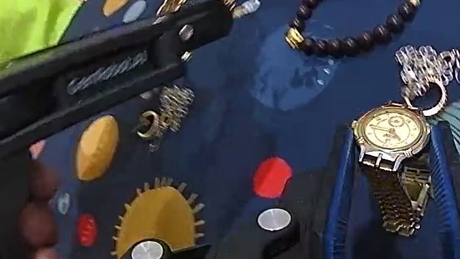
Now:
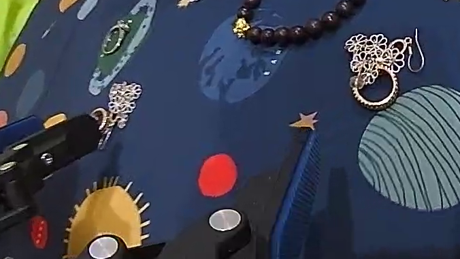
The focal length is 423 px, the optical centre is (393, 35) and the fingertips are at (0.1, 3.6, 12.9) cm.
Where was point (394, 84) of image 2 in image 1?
[443, 95]
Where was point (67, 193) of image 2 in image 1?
[117, 193]
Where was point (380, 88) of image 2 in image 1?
[430, 99]
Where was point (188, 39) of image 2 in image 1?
[241, 47]
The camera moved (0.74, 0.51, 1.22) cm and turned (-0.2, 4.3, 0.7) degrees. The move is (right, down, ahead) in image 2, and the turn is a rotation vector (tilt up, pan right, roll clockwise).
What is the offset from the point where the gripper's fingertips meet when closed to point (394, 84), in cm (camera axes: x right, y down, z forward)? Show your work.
Match in image 1: (443, 95)
Lens distortion: small
Without the rotation = (443, 95) rotated by (0.2, -4.3, -0.7) degrees = (412, 93)
Shift in x = 412 - 394 = 18 px
Pixels from centre = 412 - 393 = 19 px
Depth = (focal length · move right - pixels from centre · move ahead) / shift = (423 · 0.74 - 19 · 1.22) / 18 = (313.02 - 23.18) / 18 = 289.84 / 18 = 16.1 cm
Right of the camera = (x - centre x) · depth / focal length = (394 - 393) · 16.1 / 423 = 0.0 cm
Down from the camera = (y - centre y) · depth / focal length = (84 - 35) · 16.1 / 423 = 1.9 cm
From the fingertips = (right, down, depth) - fingertips = (0.0, 1.9, 16.1) - (0.1, 3.6, 12.9) = (-0.1, -1.7, 3.2) cm
Between the fingers? no
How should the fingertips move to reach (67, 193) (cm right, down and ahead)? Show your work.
Match in image 1: (117, 193)
Lens distortion: too large to triangulate
Depth by eye ≈ 16.8 cm
Right of the camera ≈ -17.9 cm
Down from the camera ≈ 8.7 cm
From the fingertips = (right, down, depth) - fingertips = (-17.9, 8.7, 16.8) - (0.1, 3.6, 12.9) = (-18.0, 5.1, 3.9) cm
Between the fingers? no
